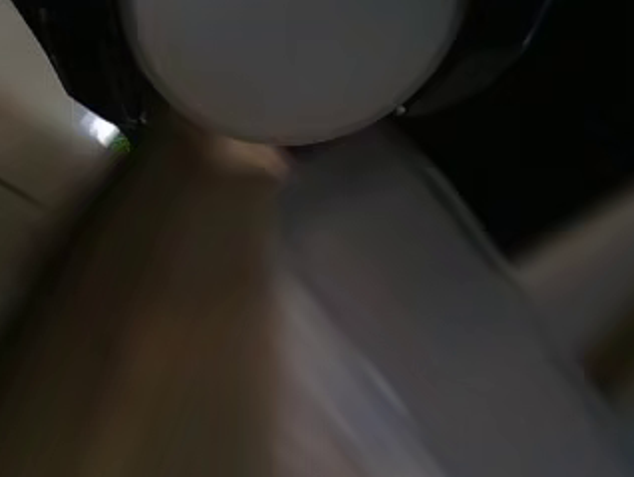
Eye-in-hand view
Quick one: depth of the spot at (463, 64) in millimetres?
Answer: 86
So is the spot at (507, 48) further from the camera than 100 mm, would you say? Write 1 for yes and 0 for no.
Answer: 0
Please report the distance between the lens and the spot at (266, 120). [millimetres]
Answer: 79
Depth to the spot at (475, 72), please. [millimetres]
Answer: 88
